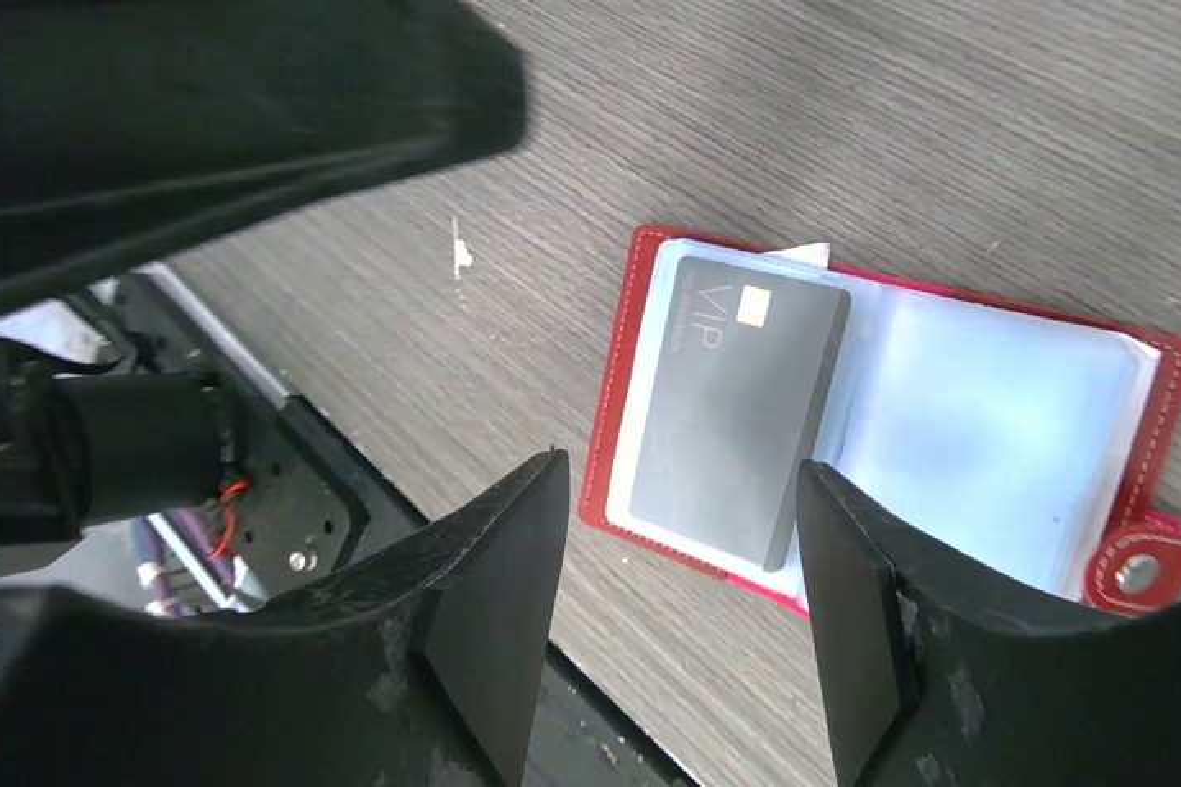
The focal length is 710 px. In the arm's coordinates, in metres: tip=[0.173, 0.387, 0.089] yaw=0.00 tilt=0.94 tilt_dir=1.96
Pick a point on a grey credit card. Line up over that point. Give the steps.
Grey credit card: pixel (737, 402)
Where the gripper would land: (781, 447)
Error right in the picture: about -0.014 m
Error up in the picture: about 0.013 m
Picture right, in the arm's axes = (cos(yaw), sin(yaw)) = (cos(0.00), sin(0.00)) = (1.000, 0.000)
Picture up, in the arm's axes = (-sin(yaw), cos(yaw)) = (0.000, 1.000)
Move = error right * picture right + error up * picture up = -0.014 * (1.000, 0.000) + 0.013 * (0.000, 1.000) = (-0.014, 0.013) m
New position = tip + move = (0.173, 0.387) + (-0.014, 0.013) = (0.159, 0.400) m
Distance to move = sqrt((-0.014)^2 + 0.013^2) = 0.019 m
Lined up already (within 0.02 m)? 0.019 < 0.02, so yes
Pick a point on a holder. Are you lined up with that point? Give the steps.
Holder: pixel (1040, 410)
Where the gripper would land: (781, 447)
Error right in the picture: about 0.068 m
Error up in the picture: about 0.013 m
Picture right, in the arm's axes = (cos(yaw), sin(yaw)) = (cos(0.00), sin(0.00)) = (1.000, 0.000)
Picture up, in the arm's axes = (-sin(yaw), cos(yaw)) = (0.000, 1.000)
Move = error right * picture right + error up * picture up = 0.068 * (1.000, 0.000) + 0.013 * (0.000, 1.000) = (0.068, 0.013) m
New position = tip + move = (0.173, 0.387) + (0.068, 0.013) = (0.241, 0.400) m
Distance to move = sqrt(0.068^2 + 0.013^2) = 0.069 m
Lined up (within 0.02 m)? 0.069 >= 0.02, so no
